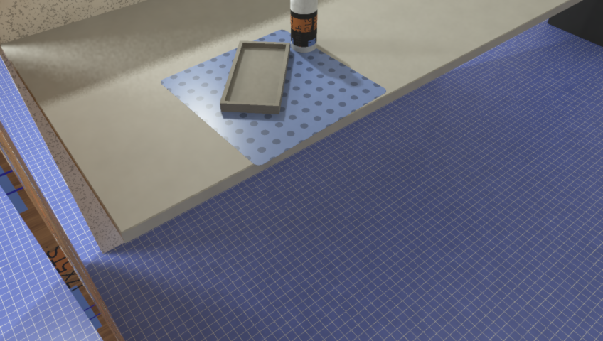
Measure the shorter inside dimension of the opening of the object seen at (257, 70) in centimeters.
Approximately 11 centimeters.
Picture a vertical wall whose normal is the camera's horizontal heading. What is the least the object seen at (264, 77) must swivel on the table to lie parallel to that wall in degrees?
Approximately 86°.
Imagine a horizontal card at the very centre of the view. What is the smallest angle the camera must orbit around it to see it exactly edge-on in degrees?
Approximately 45°.
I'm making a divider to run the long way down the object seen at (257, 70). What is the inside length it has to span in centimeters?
Approximately 23 centimeters.
